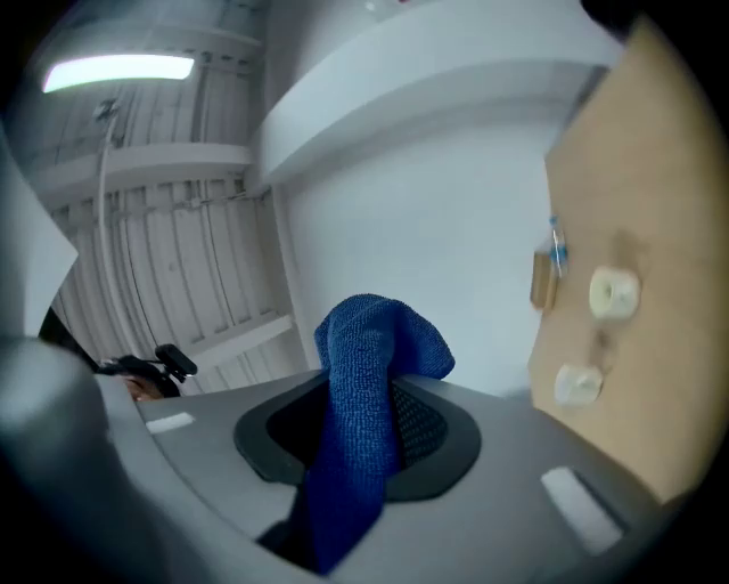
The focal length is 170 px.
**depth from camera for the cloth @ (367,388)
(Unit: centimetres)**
around 7.5 cm

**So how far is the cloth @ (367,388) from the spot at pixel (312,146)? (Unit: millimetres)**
around 1262 mm

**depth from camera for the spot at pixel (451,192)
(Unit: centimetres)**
around 71.3 cm

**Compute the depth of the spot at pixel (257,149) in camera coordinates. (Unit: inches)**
around 44.0 in

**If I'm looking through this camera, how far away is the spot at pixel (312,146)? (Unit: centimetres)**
around 87.4 cm

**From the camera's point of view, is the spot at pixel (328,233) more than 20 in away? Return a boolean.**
true

